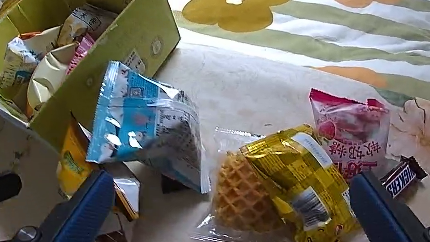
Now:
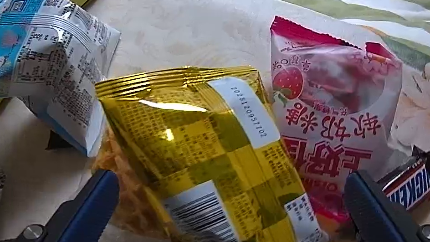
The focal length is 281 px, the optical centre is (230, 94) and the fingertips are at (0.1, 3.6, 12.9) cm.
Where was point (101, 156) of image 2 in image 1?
[221, 190]
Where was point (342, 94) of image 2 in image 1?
[357, 133]
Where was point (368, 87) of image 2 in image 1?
[371, 126]
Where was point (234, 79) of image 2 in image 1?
[303, 134]
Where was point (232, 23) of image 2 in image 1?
[278, 90]
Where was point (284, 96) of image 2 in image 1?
[327, 139]
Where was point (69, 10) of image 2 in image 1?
[181, 95]
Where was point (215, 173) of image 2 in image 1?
[311, 182]
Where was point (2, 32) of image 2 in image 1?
[131, 113]
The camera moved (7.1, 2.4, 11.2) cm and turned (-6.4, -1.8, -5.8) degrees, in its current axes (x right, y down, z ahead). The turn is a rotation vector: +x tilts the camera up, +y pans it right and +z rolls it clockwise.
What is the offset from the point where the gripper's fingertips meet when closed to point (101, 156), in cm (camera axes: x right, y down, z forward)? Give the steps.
Same point in image 1: (221, 190)
Lens distortion: too large to triangulate
Depth by eye ≈ 15.6 cm
Right of the camera ≈ -7.9 cm
Down from the camera ≈ 3.7 cm
Offset = (right, down, depth) − fingertips = (-7.9, 3.7, 15.6) − (0.1, 3.6, 12.9) = (-8.0, 0.1, 2.7) cm
Is that point where the fingertips would close? no
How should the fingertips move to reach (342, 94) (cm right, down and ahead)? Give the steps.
Same point in image 1: (357, 133)
Lens distortion: too large to triangulate
Depth by eye ≈ 15.5 cm
Right of the camera ≈ 6.6 cm
Down from the camera ≈ 0.0 cm
Offset = (right, down, depth) − fingertips = (6.6, 0.0, 15.5) − (0.1, 3.6, 12.9) = (6.5, -3.6, 2.6) cm
Is that point where the fingertips would close? no
